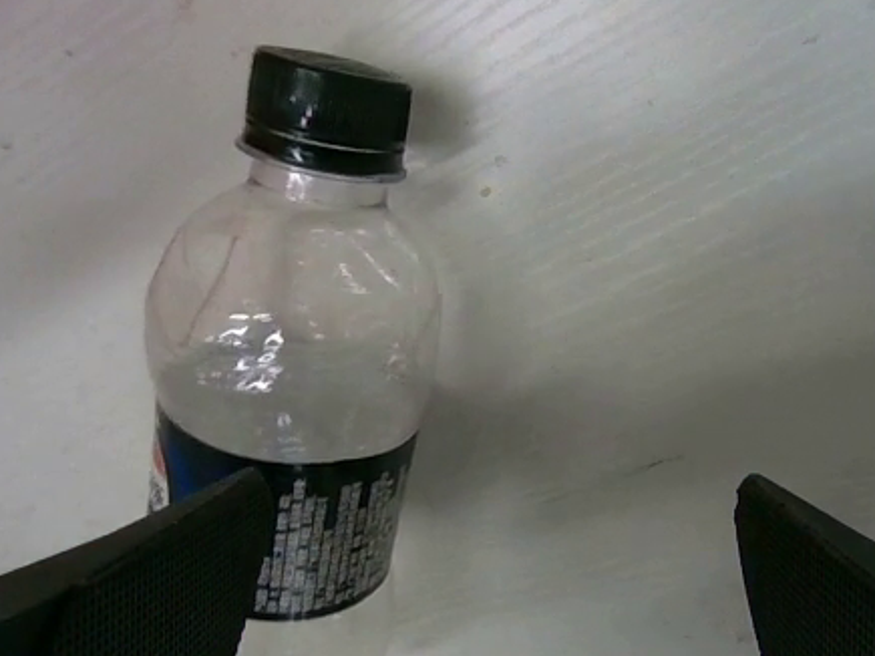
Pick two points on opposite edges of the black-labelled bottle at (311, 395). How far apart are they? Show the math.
Actual span ≈ 5.4 cm
Opposite edges: (157, 395), (427, 395)
Span in pixels = 427 - 157 = 270 px
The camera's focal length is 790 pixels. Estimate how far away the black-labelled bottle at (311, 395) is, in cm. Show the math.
Depth = focal length × actual span / span in pixels = 790 × 5.4 / 270 = 15.8 cm
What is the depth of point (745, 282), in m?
0.171
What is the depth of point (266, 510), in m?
0.150
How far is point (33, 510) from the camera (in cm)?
25.2
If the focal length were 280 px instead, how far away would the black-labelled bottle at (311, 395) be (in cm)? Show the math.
Depth = focal length × actual span / span in pixels = 280 × 5.4 / 270 = 5.6 cm
